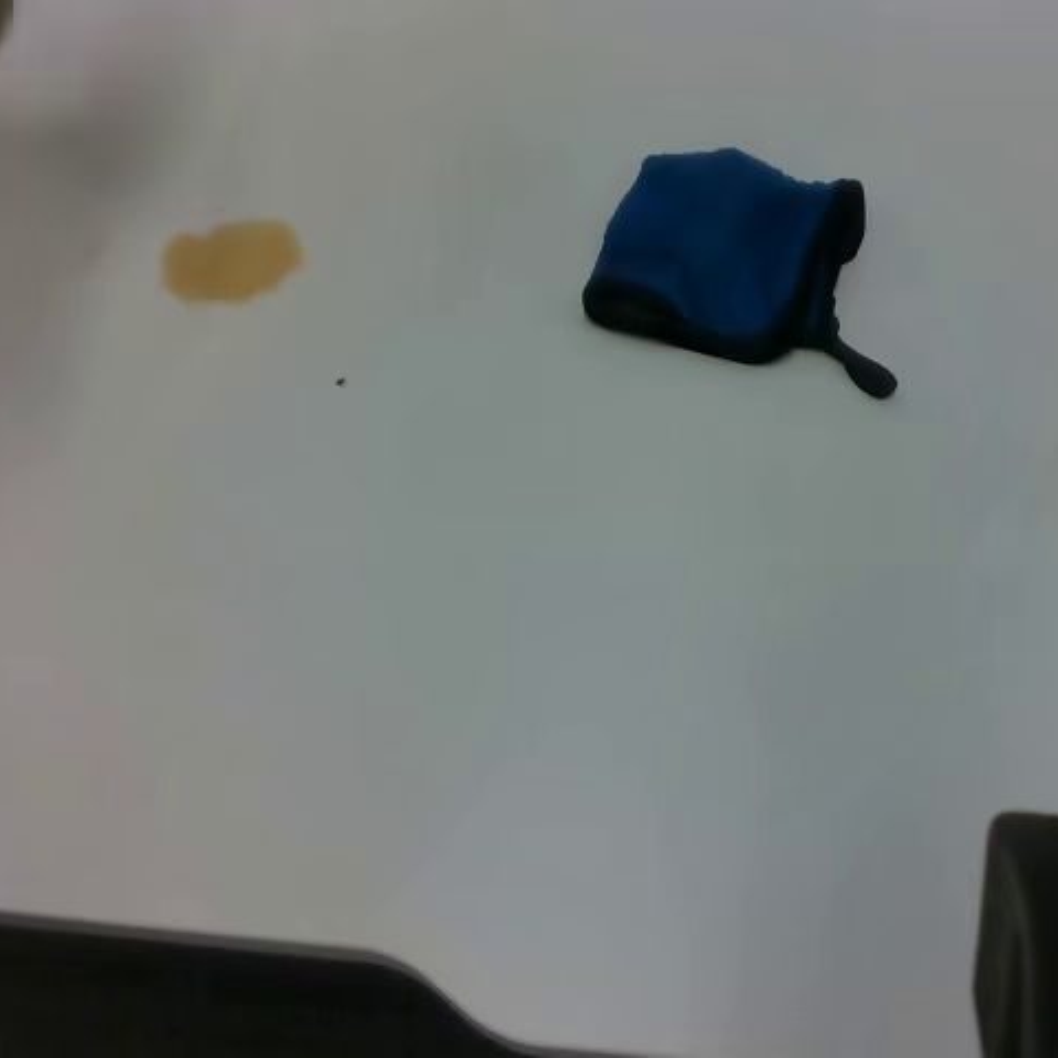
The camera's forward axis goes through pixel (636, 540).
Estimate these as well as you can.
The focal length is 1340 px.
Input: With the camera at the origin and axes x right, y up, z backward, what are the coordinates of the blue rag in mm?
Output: (41, 133, -624)
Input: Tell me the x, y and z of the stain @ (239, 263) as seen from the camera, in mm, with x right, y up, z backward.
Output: (-188, 131, -637)
